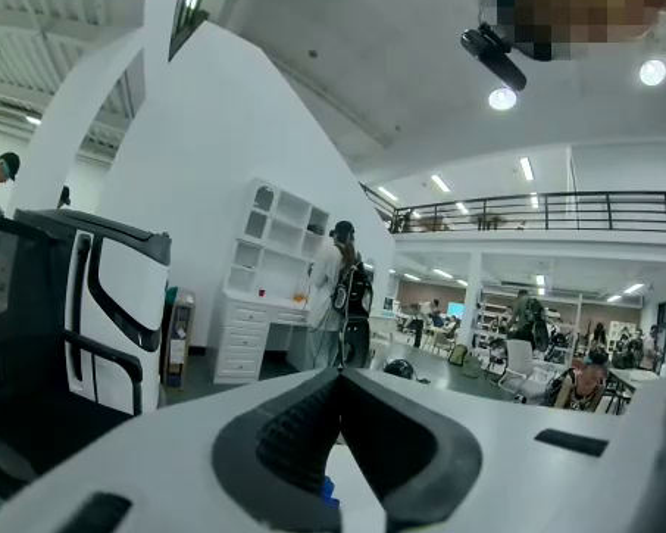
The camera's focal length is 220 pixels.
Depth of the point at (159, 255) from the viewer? 79.6cm.
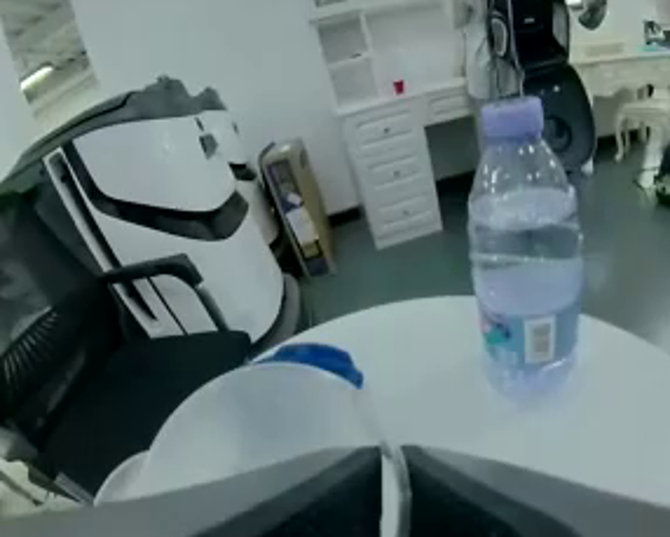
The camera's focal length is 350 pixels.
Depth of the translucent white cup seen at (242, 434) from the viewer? 13.8cm.
